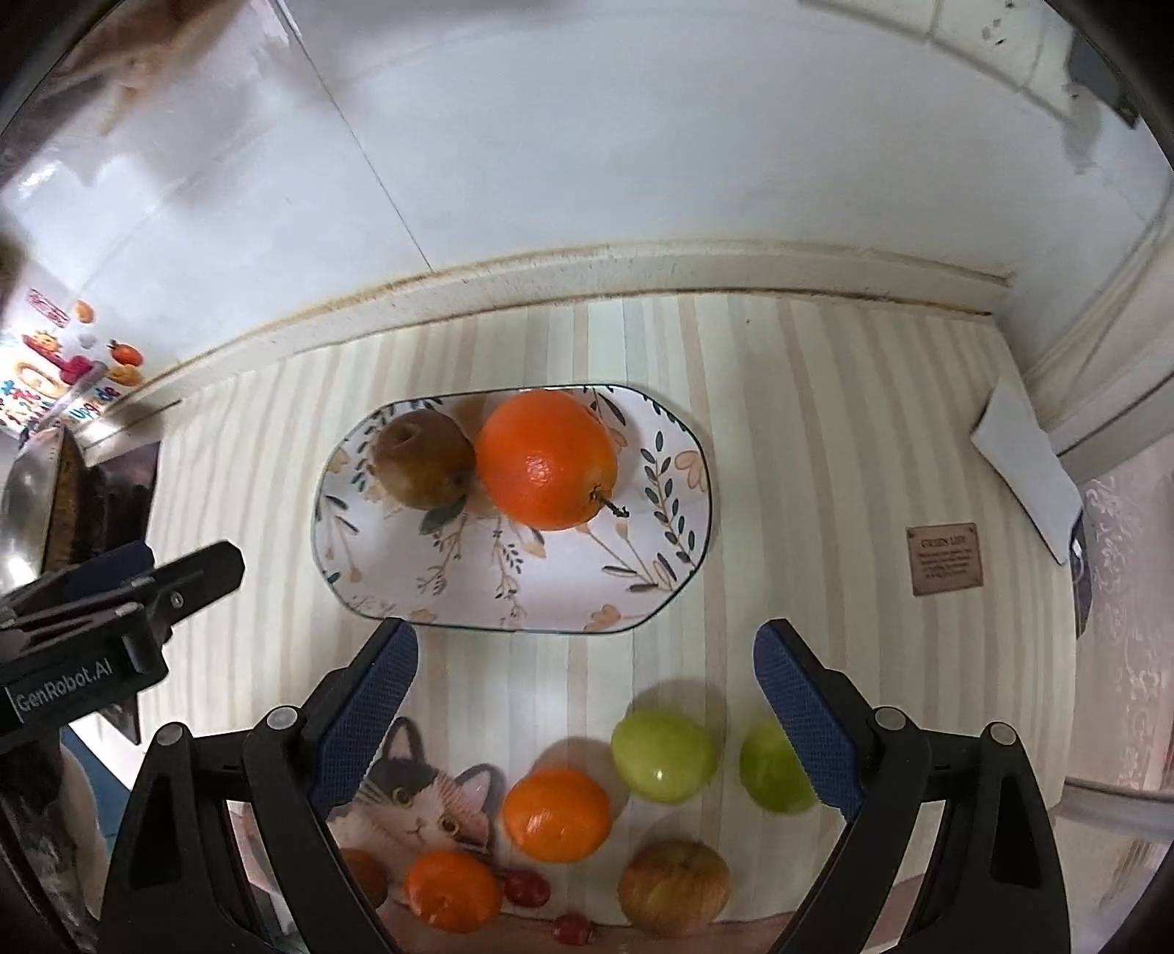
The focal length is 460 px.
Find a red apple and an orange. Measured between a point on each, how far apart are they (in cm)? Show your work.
Red apple: pixel (658, 882), depth ~ 17.8 cm
Orange: pixel (544, 455), depth ~ 23.1 cm
Offset across the image ~ 23.8 cm
Depth offset = 23.1 - 17.8 = 5.3 cm
Total distance = sqrt(offset across the image**2 + depth offset**2) = sqrt(23.8**2 + 5.3**2) = 24.4 cm
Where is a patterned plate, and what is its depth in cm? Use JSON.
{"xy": [462, 564], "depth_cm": 29.3}
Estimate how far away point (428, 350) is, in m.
0.362
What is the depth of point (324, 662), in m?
0.293
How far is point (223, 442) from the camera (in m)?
0.378
